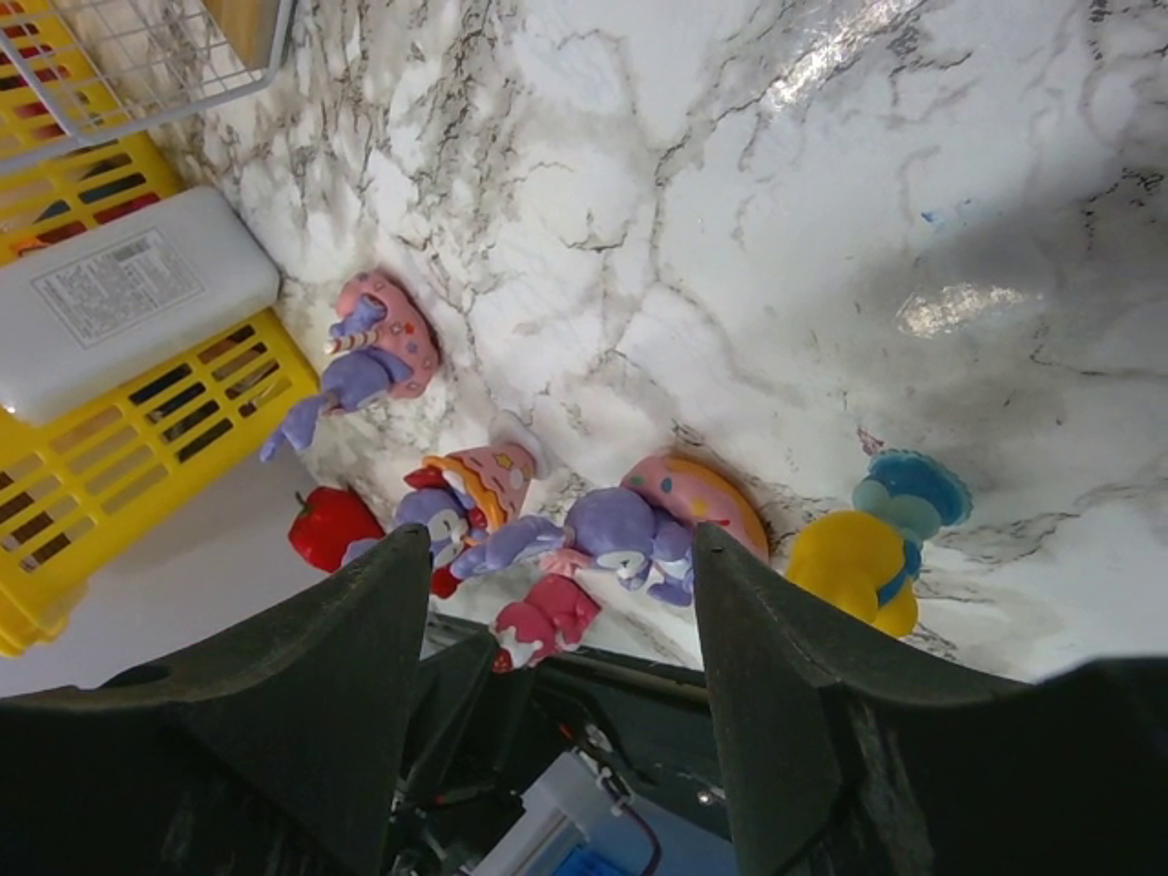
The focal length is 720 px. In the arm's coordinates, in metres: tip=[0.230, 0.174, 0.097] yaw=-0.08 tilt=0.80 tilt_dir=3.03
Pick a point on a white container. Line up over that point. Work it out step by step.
White container: at (123, 296)
Where the gripper would land: (792, 346)
Offset right in the picture ~ -0.358 m
Offset up in the picture ~ -0.120 m (as if seen from straight overhead; perspective puts the point's pixel above the landing spot)
Picture right, in the arm's axes = (cos(yaw), sin(yaw)) = (cos(-0.08), sin(-0.08)) = (0.997, -0.080)
Picture up, in the arm's axes = (-sin(yaw), cos(yaw)) = (0.080, 0.997)
Move = offset right * picture right + offset up * picture up = -0.358 * (0.997, -0.080) + (-0.120) * (0.080, 0.997) = (-0.367, -0.091) m
Goal = tip + move = (0.230, 0.174) + (-0.367, -0.091) = (-0.137, 0.083) m
Length of the move = sqrt((-0.367)**2 + (-0.091)**2) = 0.378 m
Lined up before moving (within 0.02 m)? 0.378 >= 0.02, so no
